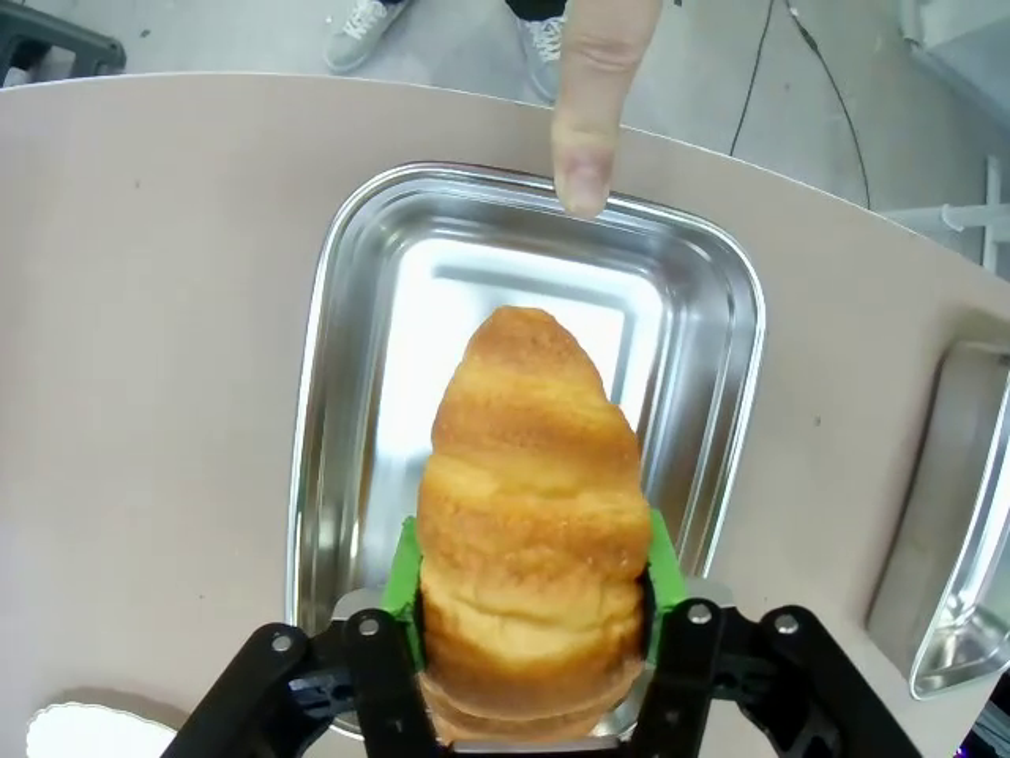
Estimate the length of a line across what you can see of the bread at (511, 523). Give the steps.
True span ≈ 4.9 cm
Edges: (418, 523), (649, 523)
Span in the image = 649 − 418 = 231 px
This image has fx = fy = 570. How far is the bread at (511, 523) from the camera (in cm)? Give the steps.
Depth = focal length × true span ÷ span in the image = 570 × 4.9 ÷ 231 = 12.1 cm
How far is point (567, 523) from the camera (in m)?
0.110
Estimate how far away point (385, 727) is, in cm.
7.4
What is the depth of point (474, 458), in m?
0.116
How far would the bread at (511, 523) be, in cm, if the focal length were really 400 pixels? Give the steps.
Depth = focal length × true span ÷ span in the image = 400 × 4.9 ÷ 231 = 8.5 cm
